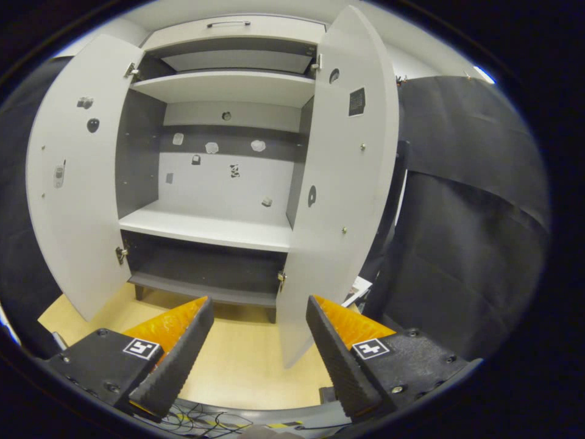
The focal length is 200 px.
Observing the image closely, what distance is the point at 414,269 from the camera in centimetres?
80.7

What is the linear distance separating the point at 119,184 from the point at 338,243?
52.7cm

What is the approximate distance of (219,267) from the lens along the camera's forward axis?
62.1 centimetres

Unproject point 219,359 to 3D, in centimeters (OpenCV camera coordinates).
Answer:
(-17.4, 42.9, 36.8)

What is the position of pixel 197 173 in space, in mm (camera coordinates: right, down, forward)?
(-331, -190, 614)

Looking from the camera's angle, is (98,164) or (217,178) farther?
(217,178)

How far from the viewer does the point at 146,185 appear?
50.1cm

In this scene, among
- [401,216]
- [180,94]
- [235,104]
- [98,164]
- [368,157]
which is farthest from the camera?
[401,216]

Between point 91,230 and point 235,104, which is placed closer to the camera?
point 91,230

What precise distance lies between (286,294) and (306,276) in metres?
0.150

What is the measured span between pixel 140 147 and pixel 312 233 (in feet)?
1.825

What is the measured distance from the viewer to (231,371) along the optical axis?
339 millimetres

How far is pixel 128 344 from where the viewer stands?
47mm

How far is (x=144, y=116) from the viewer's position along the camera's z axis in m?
0.375

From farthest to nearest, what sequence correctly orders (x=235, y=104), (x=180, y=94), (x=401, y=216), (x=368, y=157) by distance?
(x=401, y=216) > (x=235, y=104) > (x=180, y=94) > (x=368, y=157)

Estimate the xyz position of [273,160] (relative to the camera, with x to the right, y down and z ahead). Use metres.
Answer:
(-0.061, -0.231, 0.646)

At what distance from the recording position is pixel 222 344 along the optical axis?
42.0 centimetres

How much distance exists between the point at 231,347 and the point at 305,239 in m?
0.414

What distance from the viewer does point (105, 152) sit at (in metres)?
0.261

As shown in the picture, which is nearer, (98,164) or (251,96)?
(98,164)

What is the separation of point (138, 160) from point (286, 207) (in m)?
0.539

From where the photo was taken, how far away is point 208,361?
352mm

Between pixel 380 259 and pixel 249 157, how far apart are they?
1.017 metres
